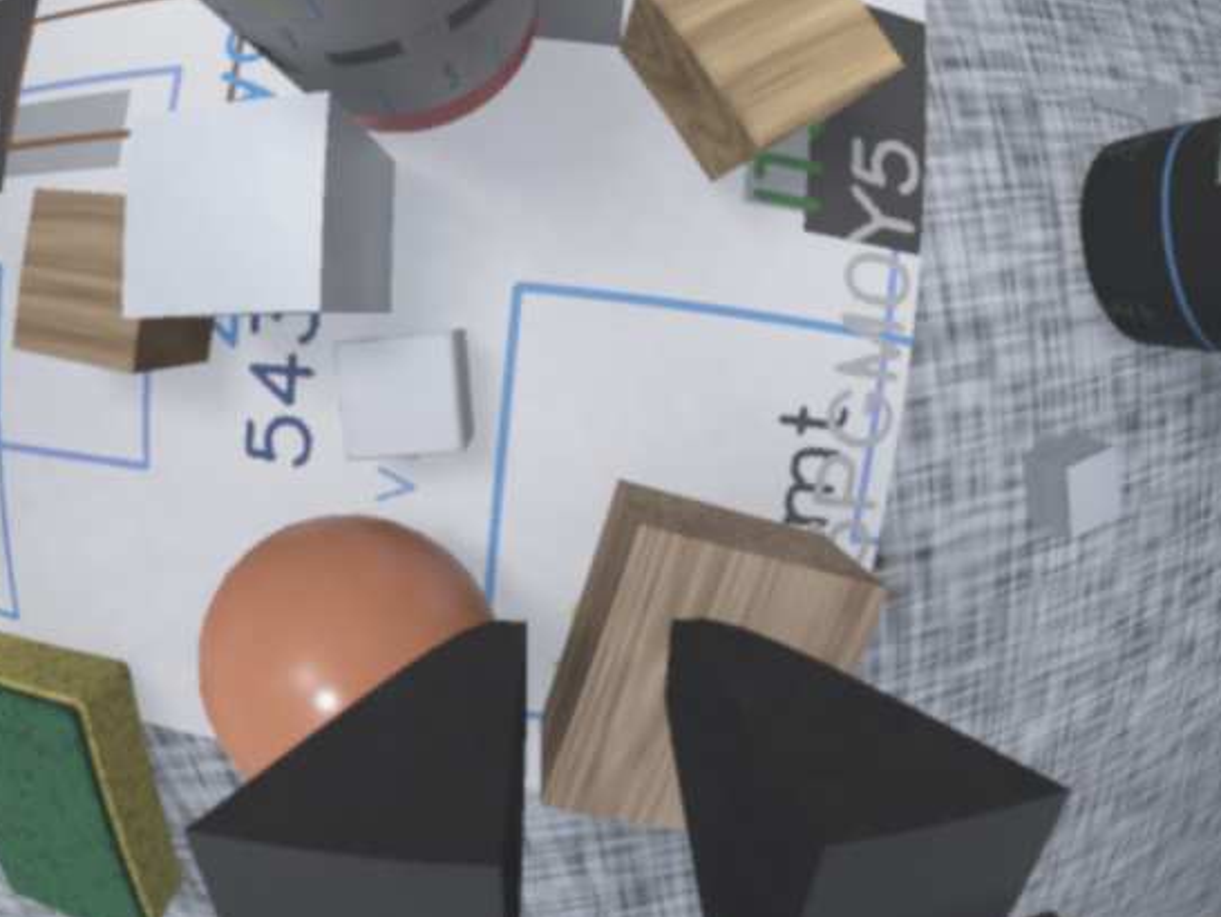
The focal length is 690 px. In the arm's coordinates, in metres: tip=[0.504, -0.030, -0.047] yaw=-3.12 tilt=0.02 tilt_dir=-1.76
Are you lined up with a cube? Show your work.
Cube: at (752, 43)
Spot straight below the gripper: (585, 578)
Offset right in the picture ≈ 0.030 m
Offset up in the picture ≈ 0.119 m
Picture right, in the arm's axes = (cos(yaw), sin(yaw)) = (cos(-3.12), sin(-3.12)) = (-1.000, -0.022)
Picture up, in the arm's axes = (-sin(yaw), cos(yaw)) = (0.022, -1.000)
Move = offset right × picture right + offset up × picture up = 0.030 × (-1.000, -0.022) + 0.119 × (0.022, -1.000) = (-0.027, -0.120) m
Target = tip + move = (0.504, -0.030) + (-0.027, -0.120) = (0.477, -0.150) m
Distance to move = √((-0.027)² + (-0.120)²) = 0.123 m
Lined up (within 0.02 m)? 0.123 ≥ 0.02, so no
